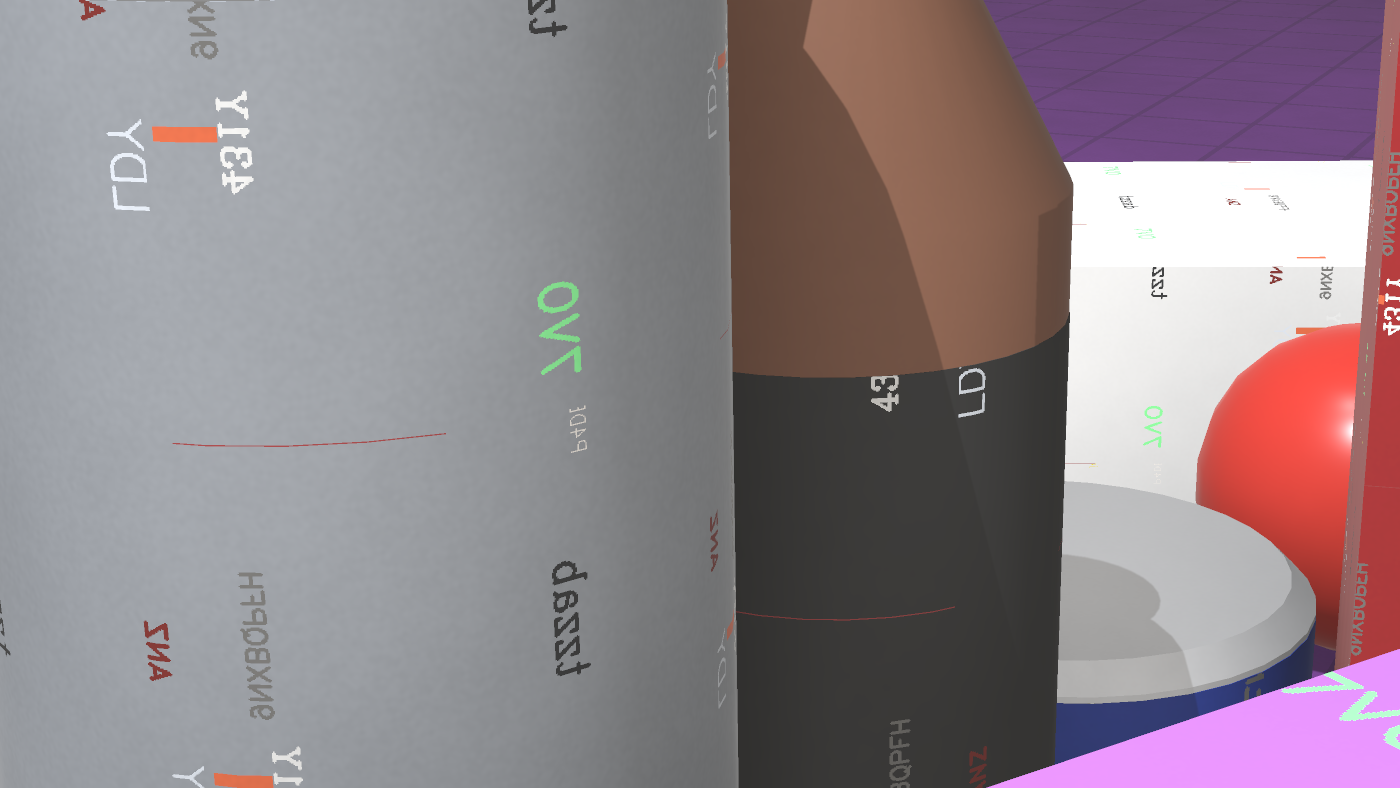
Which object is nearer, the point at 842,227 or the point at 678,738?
the point at 678,738

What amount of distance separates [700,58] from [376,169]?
0.115 feet

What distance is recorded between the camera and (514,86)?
0.592ft

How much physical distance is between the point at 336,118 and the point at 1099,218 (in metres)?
0.330

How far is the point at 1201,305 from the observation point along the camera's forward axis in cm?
44.9

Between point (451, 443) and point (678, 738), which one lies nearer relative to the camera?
point (451, 443)

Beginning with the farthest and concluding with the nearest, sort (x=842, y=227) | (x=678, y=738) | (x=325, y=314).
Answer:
(x=842, y=227) > (x=678, y=738) > (x=325, y=314)

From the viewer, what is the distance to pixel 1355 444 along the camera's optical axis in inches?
13.60

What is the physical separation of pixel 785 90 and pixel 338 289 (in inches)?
3.31

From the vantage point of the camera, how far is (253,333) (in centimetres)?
18.1

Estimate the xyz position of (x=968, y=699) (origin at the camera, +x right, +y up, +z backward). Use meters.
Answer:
(0.032, -0.037, -0.268)

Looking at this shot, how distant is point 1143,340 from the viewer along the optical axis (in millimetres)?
452

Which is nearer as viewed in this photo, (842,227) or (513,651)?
(513,651)

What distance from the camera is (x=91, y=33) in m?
0.175

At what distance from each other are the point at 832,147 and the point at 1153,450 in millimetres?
229

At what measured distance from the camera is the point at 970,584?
26.4 cm

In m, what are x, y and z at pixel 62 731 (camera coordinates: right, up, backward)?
(-0.058, -0.031, -0.201)

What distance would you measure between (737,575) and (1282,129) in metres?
0.661

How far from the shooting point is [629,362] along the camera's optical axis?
0.195 m

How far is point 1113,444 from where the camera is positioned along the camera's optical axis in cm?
45.9

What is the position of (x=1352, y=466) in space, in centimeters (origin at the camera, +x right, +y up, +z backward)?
(10.4, -1.2, -35.3)

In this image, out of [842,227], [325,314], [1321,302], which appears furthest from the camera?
[1321,302]
